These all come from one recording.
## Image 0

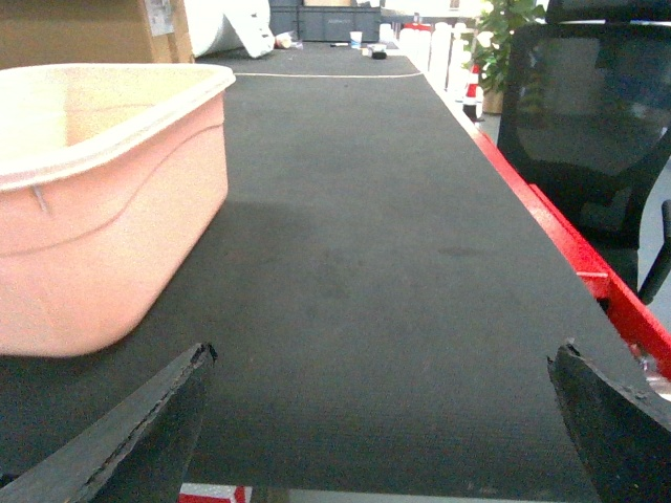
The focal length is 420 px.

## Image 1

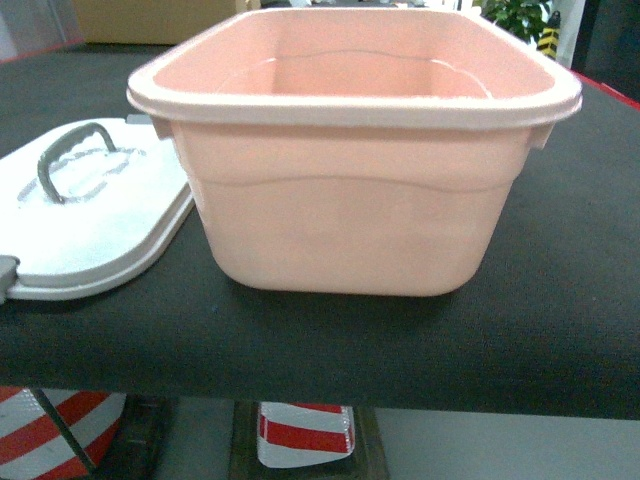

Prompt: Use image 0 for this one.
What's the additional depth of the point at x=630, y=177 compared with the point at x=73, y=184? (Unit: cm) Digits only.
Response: 94.2

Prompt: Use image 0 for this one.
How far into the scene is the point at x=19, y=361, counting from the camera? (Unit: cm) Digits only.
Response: 29.1

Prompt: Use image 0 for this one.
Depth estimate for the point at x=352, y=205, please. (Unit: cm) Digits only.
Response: 51.4

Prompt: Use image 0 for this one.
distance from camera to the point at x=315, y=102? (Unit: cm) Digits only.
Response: 105.7

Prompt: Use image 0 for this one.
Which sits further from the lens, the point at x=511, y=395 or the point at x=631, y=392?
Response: point at x=511, y=395

